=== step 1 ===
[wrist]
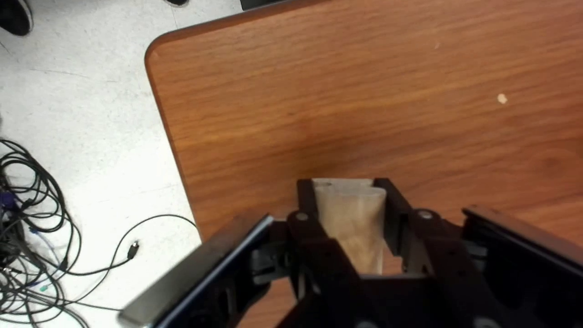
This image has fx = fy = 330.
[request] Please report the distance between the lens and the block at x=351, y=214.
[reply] about 126 millimetres
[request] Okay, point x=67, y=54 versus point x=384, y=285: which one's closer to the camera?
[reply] point x=384, y=285
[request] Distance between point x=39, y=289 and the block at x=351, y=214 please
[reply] about 1344 millimetres
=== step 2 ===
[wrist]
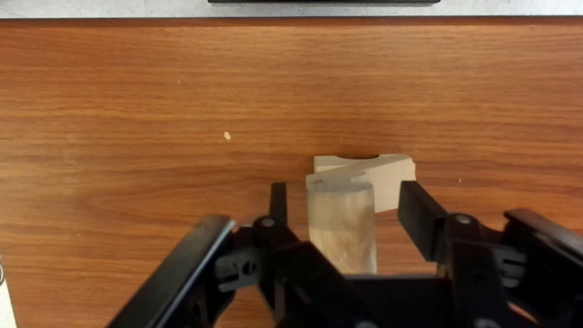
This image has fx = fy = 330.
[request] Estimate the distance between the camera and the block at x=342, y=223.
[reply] about 175 millimetres
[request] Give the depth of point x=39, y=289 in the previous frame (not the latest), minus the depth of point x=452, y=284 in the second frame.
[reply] 1008 millimetres
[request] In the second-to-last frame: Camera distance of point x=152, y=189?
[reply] about 992 millimetres
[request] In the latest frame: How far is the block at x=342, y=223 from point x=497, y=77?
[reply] about 144 millimetres
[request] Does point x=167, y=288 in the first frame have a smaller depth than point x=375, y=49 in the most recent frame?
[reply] yes
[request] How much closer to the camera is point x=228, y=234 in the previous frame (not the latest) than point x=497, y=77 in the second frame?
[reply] 104 millimetres
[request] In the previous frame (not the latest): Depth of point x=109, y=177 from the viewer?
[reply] about 988 millimetres
